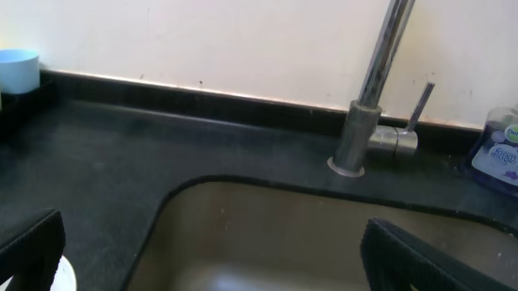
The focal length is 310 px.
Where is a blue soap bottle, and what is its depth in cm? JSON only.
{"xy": [493, 158], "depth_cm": 39.8}
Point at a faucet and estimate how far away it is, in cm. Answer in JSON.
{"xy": [364, 136], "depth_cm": 37.7}
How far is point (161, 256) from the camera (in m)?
0.28
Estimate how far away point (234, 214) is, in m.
0.33
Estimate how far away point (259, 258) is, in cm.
28.9
